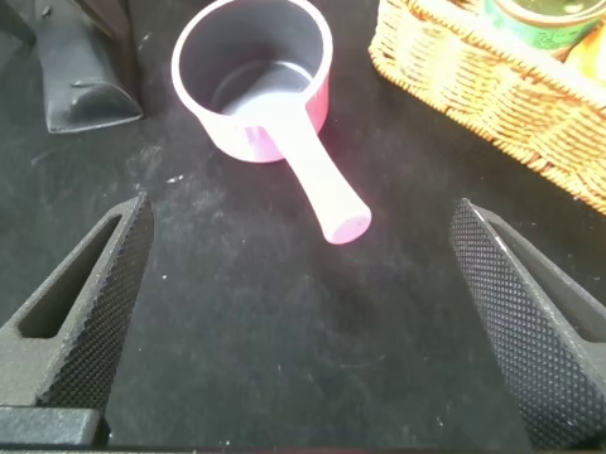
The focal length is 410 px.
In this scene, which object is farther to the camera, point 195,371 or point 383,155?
point 383,155

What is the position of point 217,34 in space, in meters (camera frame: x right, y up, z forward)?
(-0.051, 0.114, 0.240)

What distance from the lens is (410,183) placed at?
0.802 ft

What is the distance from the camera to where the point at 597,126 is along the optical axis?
0.192 metres

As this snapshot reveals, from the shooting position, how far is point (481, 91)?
0.224 m

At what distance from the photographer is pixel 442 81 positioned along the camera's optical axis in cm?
23.7

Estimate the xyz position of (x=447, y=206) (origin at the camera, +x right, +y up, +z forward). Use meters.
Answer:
(0.081, 0.012, 0.239)

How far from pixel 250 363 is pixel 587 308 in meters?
0.166

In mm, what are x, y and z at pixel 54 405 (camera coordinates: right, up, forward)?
(-43, -31, 68)

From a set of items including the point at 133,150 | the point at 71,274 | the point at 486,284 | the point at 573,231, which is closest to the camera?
the point at 71,274

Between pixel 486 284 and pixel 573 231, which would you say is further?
pixel 573 231

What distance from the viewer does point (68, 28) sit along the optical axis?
263 millimetres

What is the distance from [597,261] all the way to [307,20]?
19.8 cm

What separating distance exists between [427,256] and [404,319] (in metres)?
0.037

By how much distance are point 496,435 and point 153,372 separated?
17.7 centimetres

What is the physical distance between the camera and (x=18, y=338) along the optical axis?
0.240 ft

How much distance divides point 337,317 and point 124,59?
0.224 m

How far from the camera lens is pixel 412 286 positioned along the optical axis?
0.225 metres

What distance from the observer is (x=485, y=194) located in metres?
0.239

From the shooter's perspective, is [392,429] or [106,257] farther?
[392,429]

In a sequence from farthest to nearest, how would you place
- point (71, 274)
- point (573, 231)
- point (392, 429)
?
point (573, 231) > point (392, 429) > point (71, 274)

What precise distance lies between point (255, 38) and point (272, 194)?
0.327ft

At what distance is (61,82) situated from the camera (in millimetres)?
260
